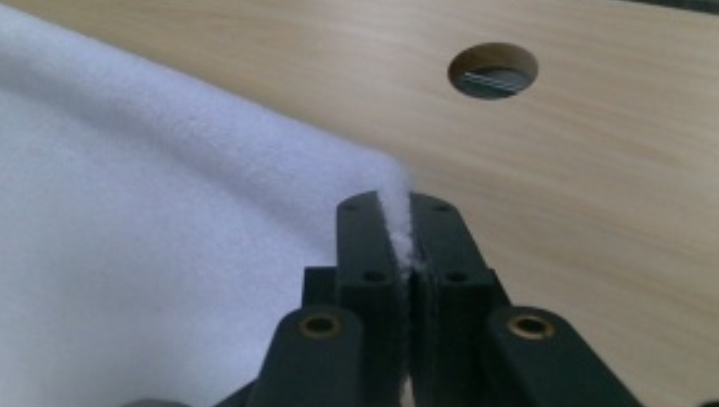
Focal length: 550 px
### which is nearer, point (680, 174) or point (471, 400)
point (471, 400)

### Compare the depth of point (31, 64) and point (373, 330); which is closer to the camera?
point (373, 330)

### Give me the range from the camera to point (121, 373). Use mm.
about 182 millimetres

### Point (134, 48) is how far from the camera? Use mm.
about 404 millimetres

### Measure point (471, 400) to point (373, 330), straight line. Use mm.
about 18 millimetres

